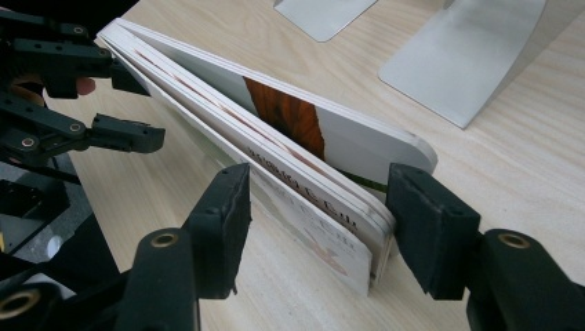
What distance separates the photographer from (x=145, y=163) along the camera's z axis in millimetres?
291

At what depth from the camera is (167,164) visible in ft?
0.927

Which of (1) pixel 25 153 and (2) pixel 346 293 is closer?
(1) pixel 25 153

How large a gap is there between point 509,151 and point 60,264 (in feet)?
1.515

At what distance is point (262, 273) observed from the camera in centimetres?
21.7

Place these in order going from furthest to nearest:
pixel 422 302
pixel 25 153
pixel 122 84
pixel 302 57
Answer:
1. pixel 302 57
2. pixel 122 84
3. pixel 422 302
4. pixel 25 153

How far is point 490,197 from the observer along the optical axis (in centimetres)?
19.1

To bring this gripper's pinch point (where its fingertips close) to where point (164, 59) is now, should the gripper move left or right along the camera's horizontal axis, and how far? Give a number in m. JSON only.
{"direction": "left", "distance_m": 0.078}

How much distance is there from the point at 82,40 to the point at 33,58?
0.031 meters

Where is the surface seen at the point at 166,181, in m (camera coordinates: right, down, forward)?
(-0.115, 0.014, 0.275)

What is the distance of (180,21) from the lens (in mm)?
366

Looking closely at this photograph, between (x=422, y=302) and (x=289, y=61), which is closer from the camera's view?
(x=422, y=302)

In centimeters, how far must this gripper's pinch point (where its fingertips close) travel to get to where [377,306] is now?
11.8

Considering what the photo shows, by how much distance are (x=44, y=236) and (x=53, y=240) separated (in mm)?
53

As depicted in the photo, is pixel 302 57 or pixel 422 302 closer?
pixel 422 302

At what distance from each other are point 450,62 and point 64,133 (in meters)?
0.268

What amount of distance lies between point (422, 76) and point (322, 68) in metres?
0.086

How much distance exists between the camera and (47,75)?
19.4 cm

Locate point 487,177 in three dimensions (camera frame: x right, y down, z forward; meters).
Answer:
(0.130, 0.007, 0.196)

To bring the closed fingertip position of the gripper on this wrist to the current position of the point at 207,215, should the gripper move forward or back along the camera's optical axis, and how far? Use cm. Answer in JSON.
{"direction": "back", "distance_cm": 4.1}

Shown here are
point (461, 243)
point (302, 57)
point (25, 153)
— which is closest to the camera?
point (461, 243)

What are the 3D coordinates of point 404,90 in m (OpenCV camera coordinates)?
(0.091, -0.061, 0.238)

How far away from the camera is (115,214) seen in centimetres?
27.8

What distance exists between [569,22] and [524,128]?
9.3 cm

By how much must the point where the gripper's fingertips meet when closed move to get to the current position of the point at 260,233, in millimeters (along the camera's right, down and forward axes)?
(-33, 43, 117)

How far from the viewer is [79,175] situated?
1.023 ft

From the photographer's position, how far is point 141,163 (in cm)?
29.3
